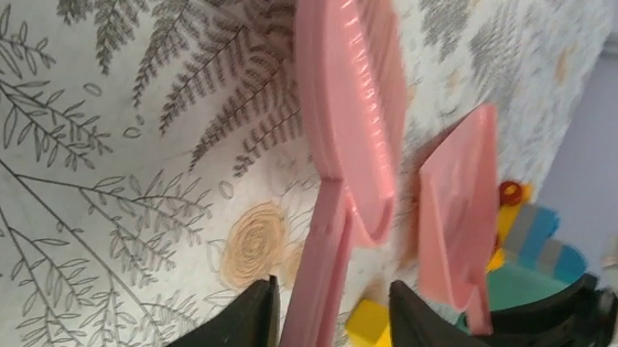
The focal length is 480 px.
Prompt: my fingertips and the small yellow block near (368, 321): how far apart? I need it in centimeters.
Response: From the end effector fingertips to the small yellow block near (368, 321) it is 16.9 cm.

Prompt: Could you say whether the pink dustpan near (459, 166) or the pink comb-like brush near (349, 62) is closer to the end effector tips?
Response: Between the pink dustpan near (459, 166) and the pink comb-like brush near (349, 62), the end effector is closest to the pink comb-like brush.

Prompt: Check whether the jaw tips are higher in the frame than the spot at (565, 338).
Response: Yes.

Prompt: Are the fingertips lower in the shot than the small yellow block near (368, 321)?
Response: No.

